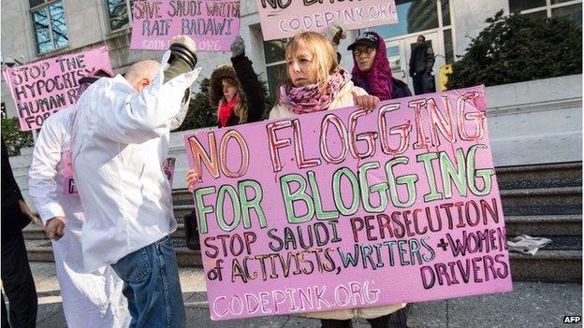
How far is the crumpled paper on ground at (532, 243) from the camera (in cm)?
342.4
